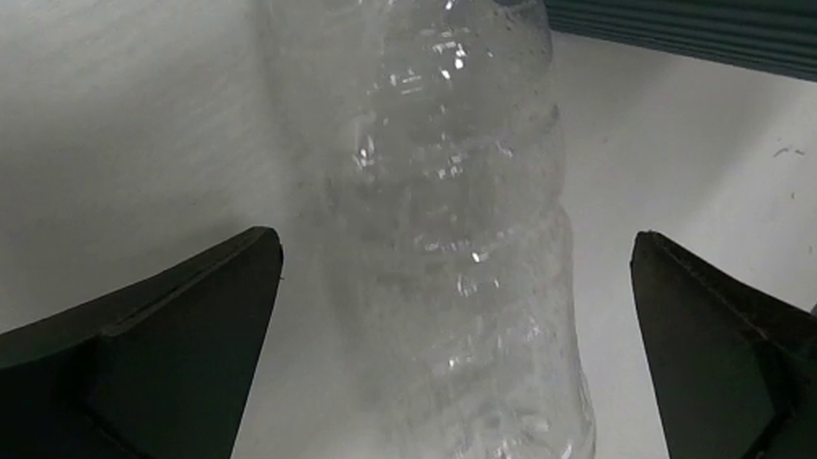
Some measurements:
How far apart sideways are the gripper tips and the bottle, and in what direction (cm)? -> left: 0.8
After going 1.2 centimetres forward, am I still short of the bottle? -> yes
